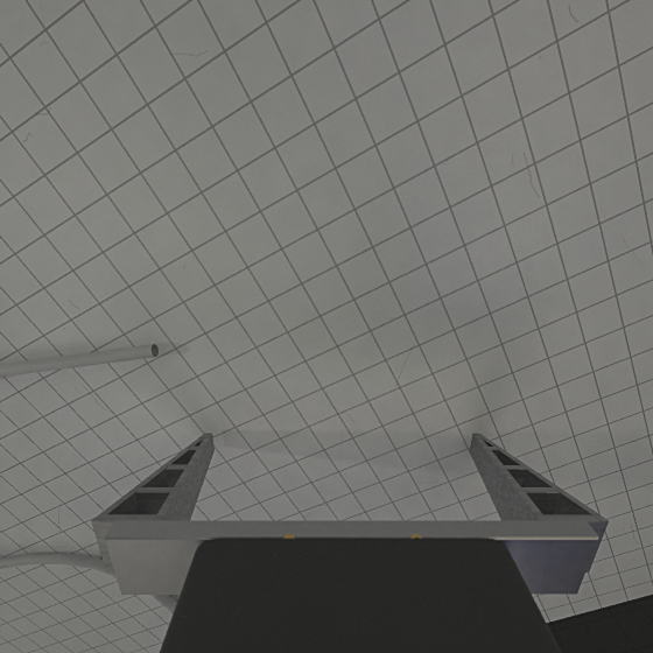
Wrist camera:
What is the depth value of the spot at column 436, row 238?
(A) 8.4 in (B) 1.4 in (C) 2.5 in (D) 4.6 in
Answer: D
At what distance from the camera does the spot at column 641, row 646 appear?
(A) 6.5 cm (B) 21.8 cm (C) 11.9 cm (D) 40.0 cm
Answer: D
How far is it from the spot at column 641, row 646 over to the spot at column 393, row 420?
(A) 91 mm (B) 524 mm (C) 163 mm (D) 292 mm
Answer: B
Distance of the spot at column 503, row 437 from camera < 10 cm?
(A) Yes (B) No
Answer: B
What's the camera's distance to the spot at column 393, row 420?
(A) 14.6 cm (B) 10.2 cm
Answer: A
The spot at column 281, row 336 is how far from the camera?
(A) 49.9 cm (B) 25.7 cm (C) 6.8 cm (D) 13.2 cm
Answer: D
